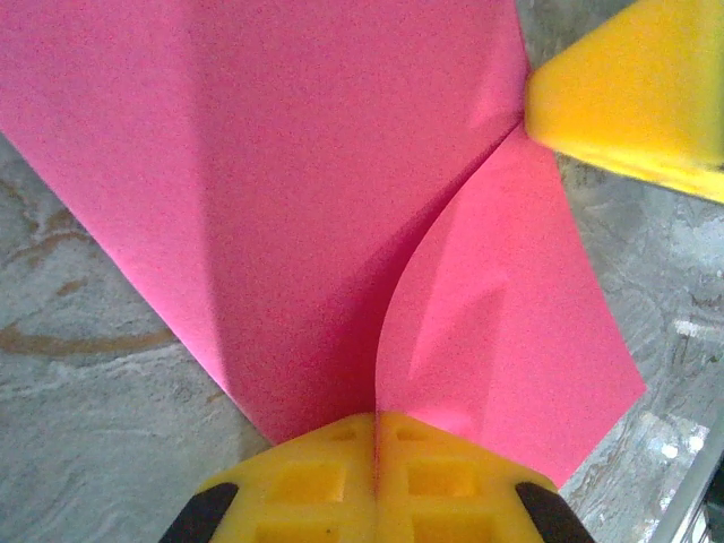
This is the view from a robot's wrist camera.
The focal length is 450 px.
Tell me the distance from the viewpoint to the spot at column 172, row 367. Give it in inches. No need to be exact.
=> 3 inches
How far does the spot at column 406, row 58 lie from the point of view of this shot (inches)? No need to be exact.
=> 3 inches
Which of the spot at column 171, row 466 or the spot at column 520, row 155 is the shorter distance from the camera?
=> the spot at column 171, row 466
Say the depth of the spot at column 401, row 111. Give it in inches. No need to be exact.
=> 3 inches
Distance of the spot at column 315, row 463 from the lens (inches)? No need to be exact.
=> 3 inches
If I'm looking through this camera, how far away is the spot at column 483, row 386 (inches)? No need to be exact.
=> 4 inches
